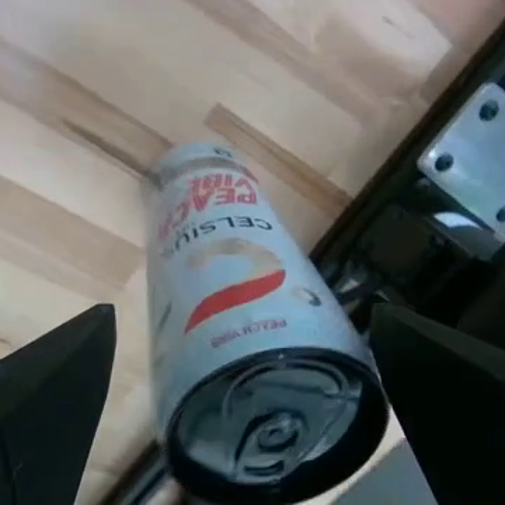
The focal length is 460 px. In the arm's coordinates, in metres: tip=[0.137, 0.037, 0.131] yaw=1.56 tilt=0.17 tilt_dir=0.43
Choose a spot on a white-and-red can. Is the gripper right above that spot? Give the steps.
White-and-red can: pixel (247, 337)
Where the gripper would land: (254, 325)
Offset right in the picture ~ -0.003 m
Offset up in the picture ~ 0.003 m
Picture right, in the arm's axes = (cos(yaw), sin(yaw)) = (cos(1.56), sin(1.56)) = (0.011, 1.000)
Picture up, in the arm's axes = (-sin(yaw), cos(yaw)) = (-1.000, 0.011)
Move = offset right * picture right + offset up * picture up = -0.003 * (0.011, 1.000) + 0.003 * (-1.000, 0.011) = (-0.003, -0.003) m
Goal = tip + move = (0.137, 0.037) + (-0.003, -0.003) = (0.134, 0.034) m
Length of the move = sqrt((-0.003)**2 + (-0.003)**2) = 0.004 m
Lined up (within 0.02 m)? 0.004 < 0.02, so yes
